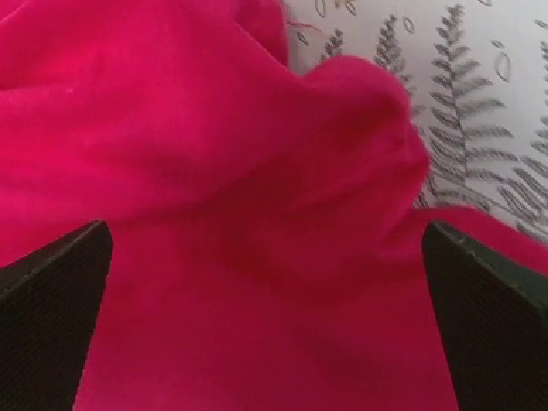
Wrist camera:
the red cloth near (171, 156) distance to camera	17 centimetres
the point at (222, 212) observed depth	18 centimetres
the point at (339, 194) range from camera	18 centimetres
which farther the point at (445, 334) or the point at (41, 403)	The point at (445, 334)
